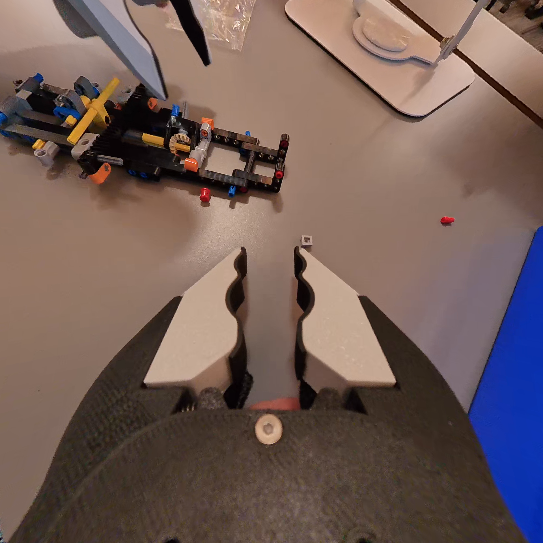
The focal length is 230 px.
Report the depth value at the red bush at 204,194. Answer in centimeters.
around 17.1cm
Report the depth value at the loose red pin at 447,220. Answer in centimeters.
around 20.5cm
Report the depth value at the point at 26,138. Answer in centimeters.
around 16.1cm
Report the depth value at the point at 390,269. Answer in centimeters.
around 18.3cm
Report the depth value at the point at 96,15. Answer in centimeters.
around 12.5cm
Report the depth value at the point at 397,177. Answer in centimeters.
around 22.0cm
